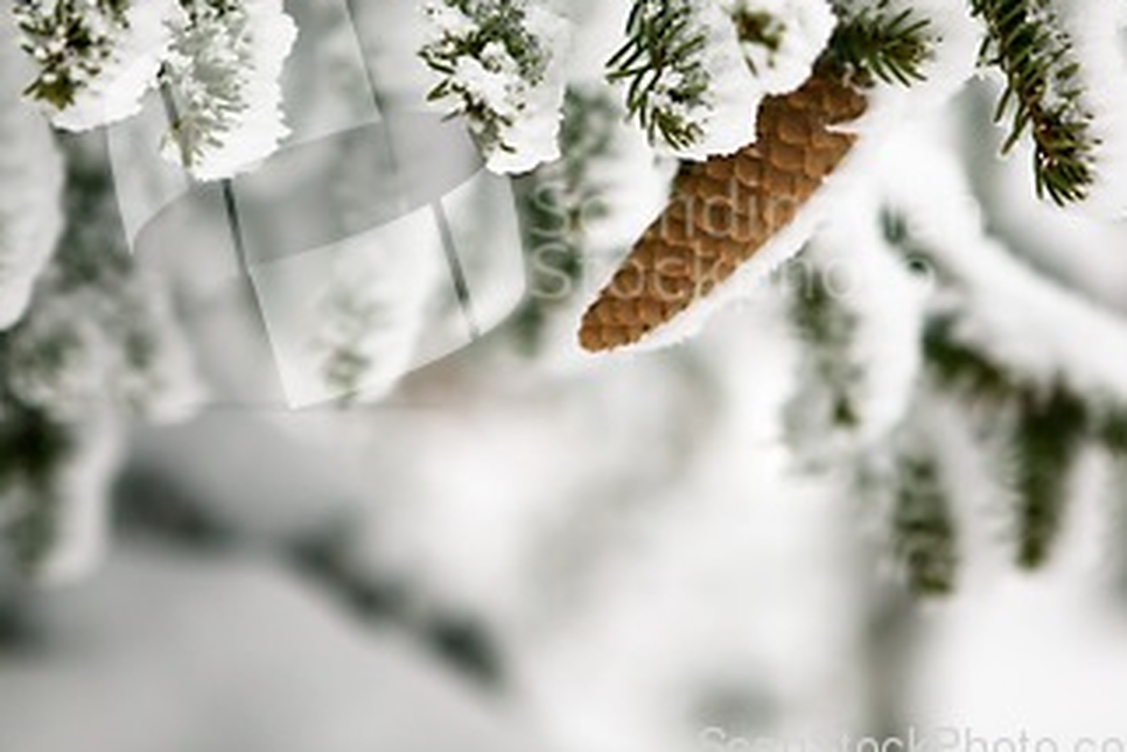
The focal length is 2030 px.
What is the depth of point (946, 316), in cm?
94.1
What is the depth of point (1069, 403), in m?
0.950
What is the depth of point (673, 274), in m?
0.657
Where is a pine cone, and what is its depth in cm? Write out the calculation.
Position in the image: (726, 211)
Opposite edges: (586, 348), (852, 85)
Apparent span = √((852 - 586)² + (348 - 85)²) = 374 px
Actual span ≈ 12.0 cm
Depth = focal length · actual span / apparent span = 2030 · 12.0 / 374 = 65.1 cm
